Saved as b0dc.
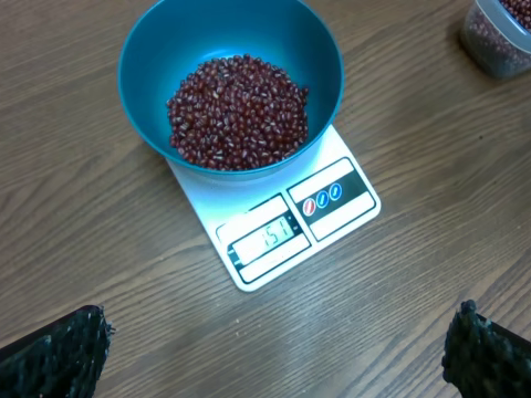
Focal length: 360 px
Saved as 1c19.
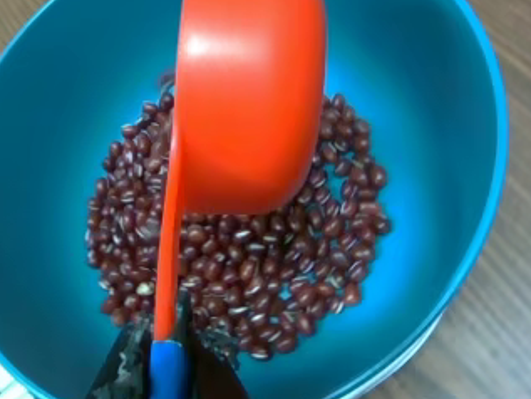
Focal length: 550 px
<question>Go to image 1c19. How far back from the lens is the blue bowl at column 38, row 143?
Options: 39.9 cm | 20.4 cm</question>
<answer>20.4 cm</answer>
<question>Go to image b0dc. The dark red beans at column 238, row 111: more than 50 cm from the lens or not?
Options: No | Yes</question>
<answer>No</answer>
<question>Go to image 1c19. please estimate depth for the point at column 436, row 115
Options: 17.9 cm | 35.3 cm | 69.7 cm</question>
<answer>17.9 cm</answer>
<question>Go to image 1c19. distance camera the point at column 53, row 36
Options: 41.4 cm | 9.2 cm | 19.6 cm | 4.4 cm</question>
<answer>19.6 cm</answer>
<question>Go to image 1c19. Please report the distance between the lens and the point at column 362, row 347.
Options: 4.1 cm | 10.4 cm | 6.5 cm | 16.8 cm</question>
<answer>16.8 cm</answer>
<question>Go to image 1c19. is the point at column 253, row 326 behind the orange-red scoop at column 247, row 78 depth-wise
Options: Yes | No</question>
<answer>Yes</answer>
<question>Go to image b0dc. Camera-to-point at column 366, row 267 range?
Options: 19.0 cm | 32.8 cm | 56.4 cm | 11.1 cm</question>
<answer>32.8 cm</answer>
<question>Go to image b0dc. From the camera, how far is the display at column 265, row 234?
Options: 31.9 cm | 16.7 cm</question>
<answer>31.9 cm</answer>
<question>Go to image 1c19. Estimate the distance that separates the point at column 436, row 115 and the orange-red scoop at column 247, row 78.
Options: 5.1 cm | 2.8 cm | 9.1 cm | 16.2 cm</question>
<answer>9.1 cm</answer>
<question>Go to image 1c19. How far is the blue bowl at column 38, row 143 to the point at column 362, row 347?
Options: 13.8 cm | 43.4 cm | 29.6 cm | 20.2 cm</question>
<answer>13.8 cm</answer>
